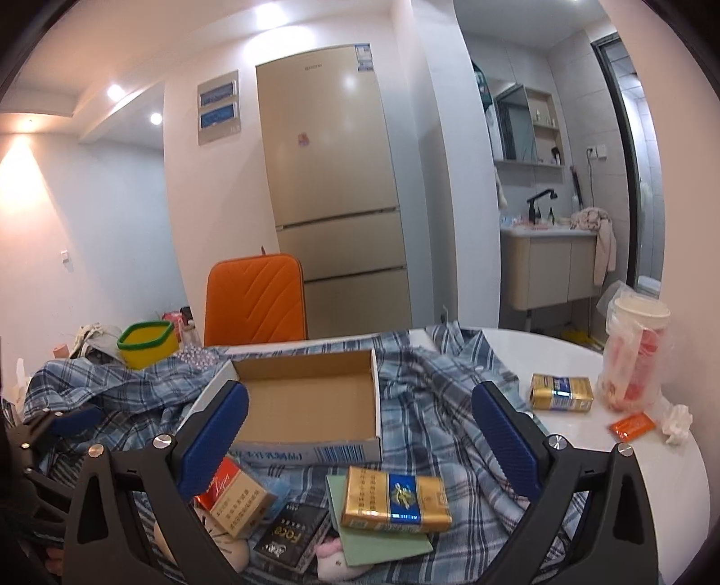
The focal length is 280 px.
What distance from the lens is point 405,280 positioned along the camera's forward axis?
117.6 centimetres

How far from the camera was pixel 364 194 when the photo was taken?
3.484 feet

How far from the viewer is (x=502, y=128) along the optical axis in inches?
53.89

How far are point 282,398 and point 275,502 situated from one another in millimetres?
189

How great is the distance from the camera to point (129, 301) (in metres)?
2.27

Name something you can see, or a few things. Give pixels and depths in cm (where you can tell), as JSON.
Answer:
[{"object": "blue plaid shirt", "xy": [432, 396], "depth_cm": 34.1}, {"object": "orange chair", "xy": [253, 302], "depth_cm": 64.8}, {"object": "green card", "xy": [381, 545]}, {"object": "bagged cup", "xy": [636, 356]}, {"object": "white round table", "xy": [532, 356], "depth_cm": 39.2}, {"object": "empty cardboard tray", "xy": [311, 400], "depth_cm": 37.3}]

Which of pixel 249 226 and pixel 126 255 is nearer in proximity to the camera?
pixel 249 226

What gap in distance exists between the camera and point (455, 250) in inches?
47.92

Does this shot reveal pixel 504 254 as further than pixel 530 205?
No

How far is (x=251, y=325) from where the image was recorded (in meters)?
0.66

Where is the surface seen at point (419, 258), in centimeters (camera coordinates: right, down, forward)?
(37.3, -28.2, 169.3)

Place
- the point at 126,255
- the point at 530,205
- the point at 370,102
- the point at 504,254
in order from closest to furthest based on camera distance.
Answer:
the point at 370,102 < the point at 504,254 < the point at 530,205 < the point at 126,255

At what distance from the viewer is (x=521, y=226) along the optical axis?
130.0 cm

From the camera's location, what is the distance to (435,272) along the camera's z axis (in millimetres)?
1629

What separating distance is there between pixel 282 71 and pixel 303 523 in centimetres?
142.1

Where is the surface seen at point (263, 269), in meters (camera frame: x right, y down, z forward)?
(-0.229, -0.080, 0.631)

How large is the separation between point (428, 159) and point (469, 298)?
78.6 cm

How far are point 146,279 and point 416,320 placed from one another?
9.769 feet
